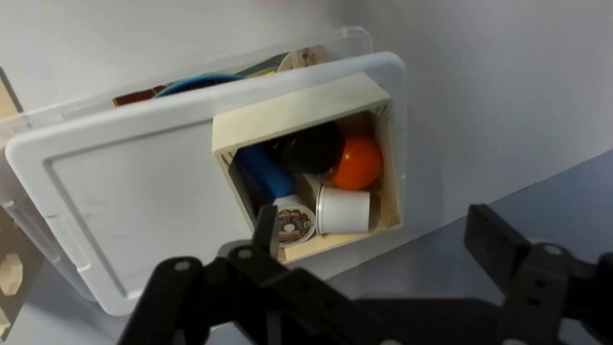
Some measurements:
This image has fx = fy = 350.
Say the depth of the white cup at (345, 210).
~30.5 cm

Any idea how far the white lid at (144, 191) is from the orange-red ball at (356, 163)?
~19.0 cm

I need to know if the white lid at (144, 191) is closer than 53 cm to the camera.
yes

